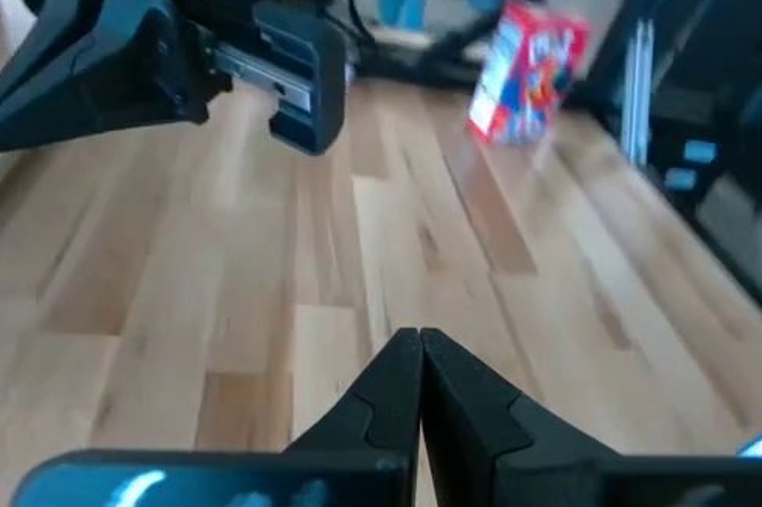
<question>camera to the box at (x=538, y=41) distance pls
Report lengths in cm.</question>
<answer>44.2 centimeters, roughly.</answer>
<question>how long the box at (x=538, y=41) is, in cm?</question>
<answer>Maybe 12.1 centimeters.</answer>
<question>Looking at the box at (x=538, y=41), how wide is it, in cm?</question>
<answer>It's about 8.1 centimeters across.</answer>
